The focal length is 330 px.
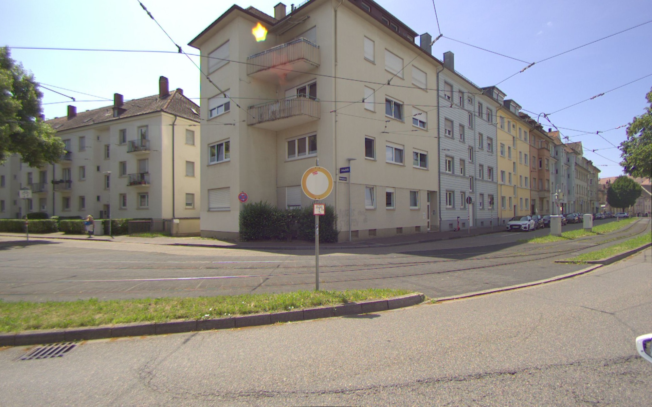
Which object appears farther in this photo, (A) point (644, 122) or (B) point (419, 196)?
(A) point (644, 122)

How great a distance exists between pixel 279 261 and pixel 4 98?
66.6 feet

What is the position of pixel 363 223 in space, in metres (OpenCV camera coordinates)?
(2.14, 1.05, 20.67)

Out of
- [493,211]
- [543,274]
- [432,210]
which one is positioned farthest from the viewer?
[493,211]

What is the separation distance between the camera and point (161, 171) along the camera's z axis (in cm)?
2908

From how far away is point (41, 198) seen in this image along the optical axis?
3721cm

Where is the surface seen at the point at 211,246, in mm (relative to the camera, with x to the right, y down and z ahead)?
(-5761, 1894, 16386)

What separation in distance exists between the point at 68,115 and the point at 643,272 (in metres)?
51.7

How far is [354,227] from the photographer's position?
20.2m

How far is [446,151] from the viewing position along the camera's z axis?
29075 millimetres

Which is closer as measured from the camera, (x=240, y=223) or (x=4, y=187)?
(x=240, y=223)

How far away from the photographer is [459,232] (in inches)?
989

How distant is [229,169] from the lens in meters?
20.7

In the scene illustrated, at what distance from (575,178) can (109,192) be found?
90422mm

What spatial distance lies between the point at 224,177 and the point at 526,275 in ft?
57.6

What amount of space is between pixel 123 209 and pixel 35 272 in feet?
81.1

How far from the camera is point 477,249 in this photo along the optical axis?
1446 cm

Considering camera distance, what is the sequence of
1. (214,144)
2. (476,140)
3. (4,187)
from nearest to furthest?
(214,144)
(476,140)
(4,187)

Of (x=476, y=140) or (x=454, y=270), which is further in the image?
(x=476, y=140)

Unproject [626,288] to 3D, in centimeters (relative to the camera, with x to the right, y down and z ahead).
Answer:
(611, 162, 685)

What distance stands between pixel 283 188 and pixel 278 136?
10.9ft

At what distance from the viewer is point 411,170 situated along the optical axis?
81.7 ft

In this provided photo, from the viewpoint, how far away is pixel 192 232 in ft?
81.0
